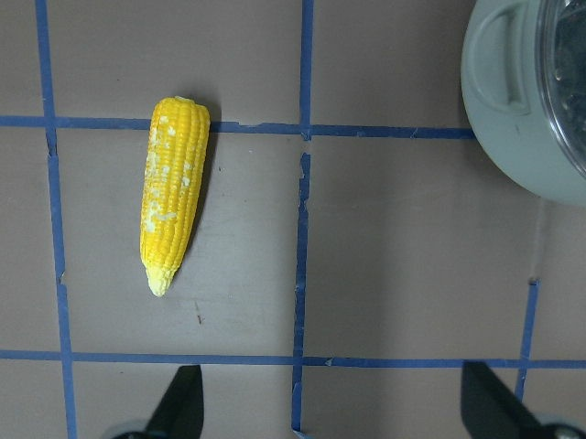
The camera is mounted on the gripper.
Question: Camera's view: is rightward or leftward the way to push the lid so it ends up touching the corn?
Answer: Leftward.

Question: Which way in the image would the corn need to slide to cover the lid, right or left?
Answer: Right.

